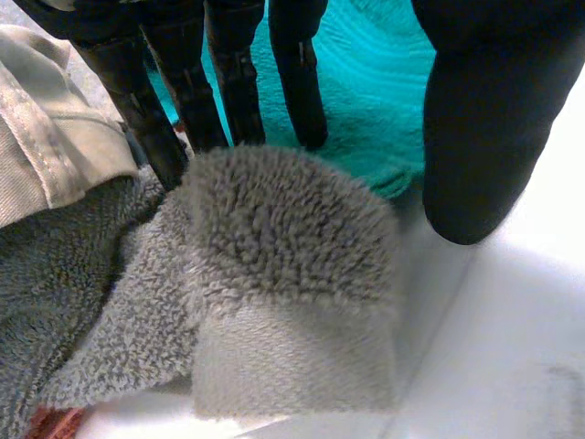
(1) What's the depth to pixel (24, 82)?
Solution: 13.7 centimeters
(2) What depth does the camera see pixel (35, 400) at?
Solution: 13.5 centimeters
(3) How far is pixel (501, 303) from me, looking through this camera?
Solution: 10.4 centimeters
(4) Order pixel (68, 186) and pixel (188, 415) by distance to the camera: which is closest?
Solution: Pixel (68, 186)
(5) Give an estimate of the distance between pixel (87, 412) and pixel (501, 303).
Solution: 18.0 centimeters
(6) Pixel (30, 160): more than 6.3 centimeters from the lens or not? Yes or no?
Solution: Yes
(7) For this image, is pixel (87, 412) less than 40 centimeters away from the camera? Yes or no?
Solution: Yes
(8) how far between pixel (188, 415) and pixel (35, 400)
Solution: 5.8 centimeters
